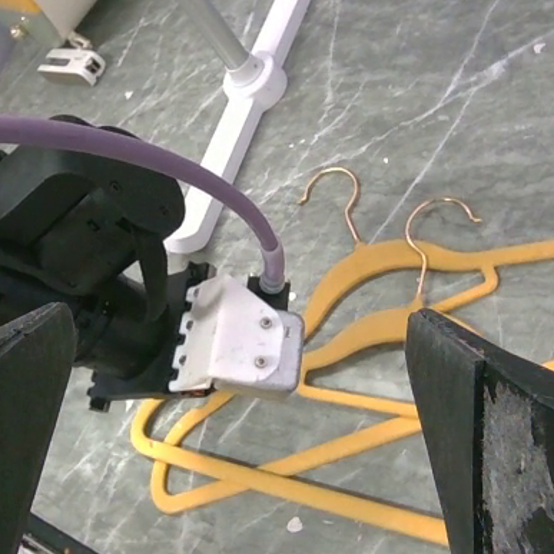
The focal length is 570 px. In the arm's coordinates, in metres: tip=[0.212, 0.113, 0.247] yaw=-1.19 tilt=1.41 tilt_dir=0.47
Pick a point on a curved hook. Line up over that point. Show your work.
Curved hook: at (334, 169)
Spot straight below the gripper: (451, 448)
Gap right in the image ≈ -0.059 m
Gap up in the image ≈ 0.225 m
Image right, in the arm's axes = (cos(yaw), sin(yaw)) = (cos(-1.19), sin(-1.19)) = (0.372, -0.928)
Image up, in the arm's axes = (-sin(yaw), cos(yaw)) = (0.928, 0.372)
Move = gap right × image right + gap up × image up = -0.059 × (0.372, -0.928) + 0.225 × (0.928, 0.372) = (0.187, 0.138) m
Target = tip + move = (0.212, 0.113) + (0.187, 0.138) = (0.399, 0.251) m
Length of the move = √(0.187² + 0.138²) = 0.232 m
Lined up to begin with (within 0.02 m)? 0.232 ≥ 0.02, so no
